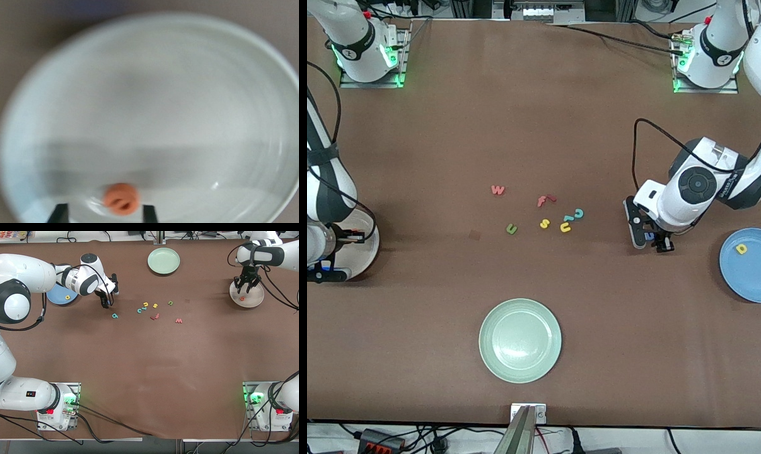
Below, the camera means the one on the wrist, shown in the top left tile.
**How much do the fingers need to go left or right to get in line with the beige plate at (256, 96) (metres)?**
right by 0.093 m

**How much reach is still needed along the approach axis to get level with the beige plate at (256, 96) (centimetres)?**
0.5 cm

